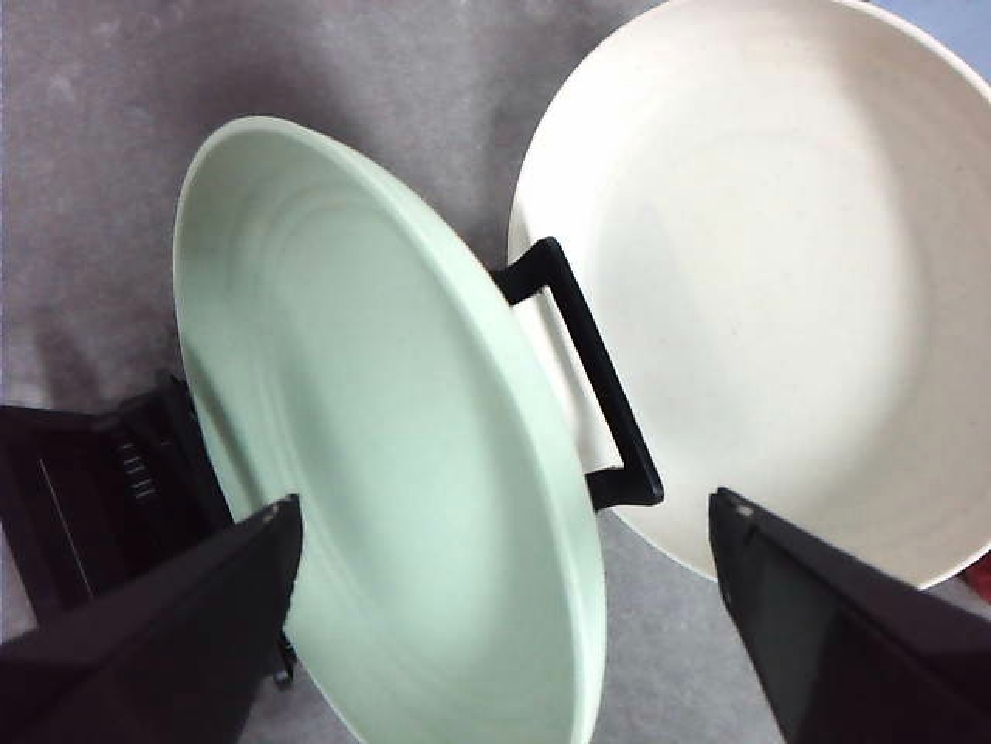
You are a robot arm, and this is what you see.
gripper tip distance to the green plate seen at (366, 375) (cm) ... 9
